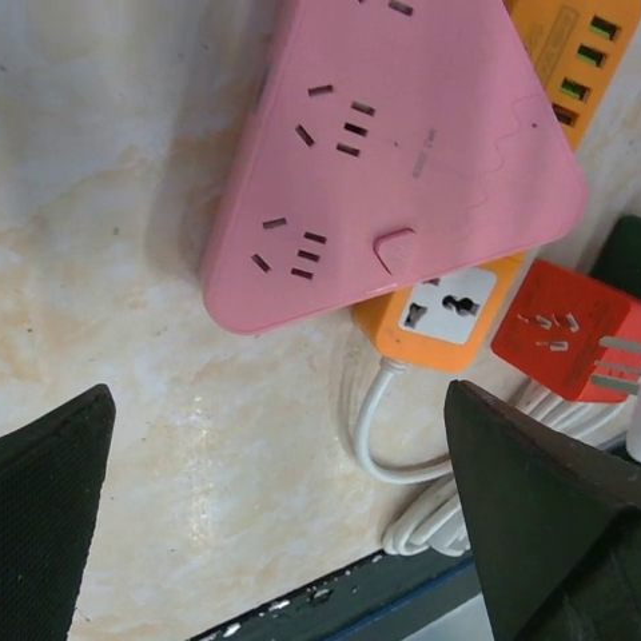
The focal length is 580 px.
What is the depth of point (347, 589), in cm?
38.5
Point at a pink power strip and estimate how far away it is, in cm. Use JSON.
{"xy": [405, 174], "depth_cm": 18.7}
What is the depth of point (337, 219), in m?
0.188
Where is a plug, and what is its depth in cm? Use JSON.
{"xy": [566, 310], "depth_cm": 30.4}
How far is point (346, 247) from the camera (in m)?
0.193
